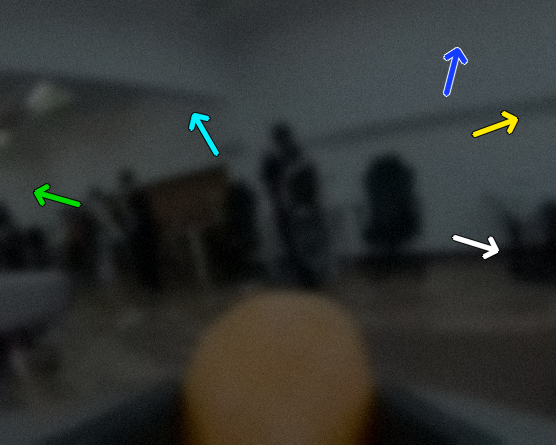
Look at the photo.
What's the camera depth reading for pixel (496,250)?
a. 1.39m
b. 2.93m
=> b
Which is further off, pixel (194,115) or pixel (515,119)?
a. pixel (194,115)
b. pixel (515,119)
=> a
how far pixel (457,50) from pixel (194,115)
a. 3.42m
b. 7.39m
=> a
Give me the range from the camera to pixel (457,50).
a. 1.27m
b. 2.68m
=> b
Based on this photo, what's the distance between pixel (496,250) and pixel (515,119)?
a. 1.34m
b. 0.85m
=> a
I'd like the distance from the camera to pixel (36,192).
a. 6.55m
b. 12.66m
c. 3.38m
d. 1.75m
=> a
